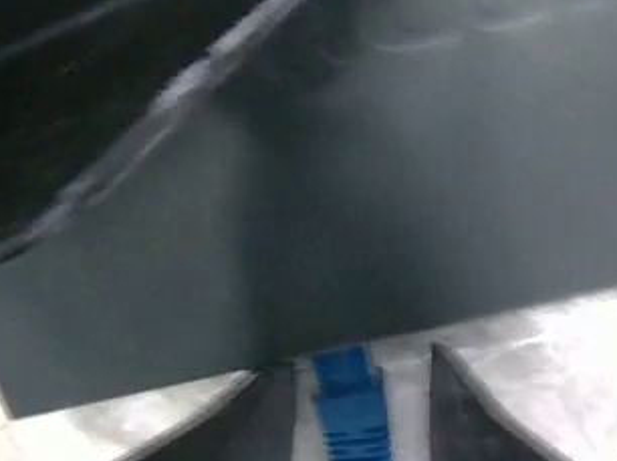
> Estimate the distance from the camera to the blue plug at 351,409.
142 millimeters
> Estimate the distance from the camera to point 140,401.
162 millimeters
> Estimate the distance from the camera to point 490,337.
153 millimeters
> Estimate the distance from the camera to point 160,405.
162 millimeters
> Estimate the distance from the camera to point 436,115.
107 millimeters
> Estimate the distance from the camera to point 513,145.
107 millimeters
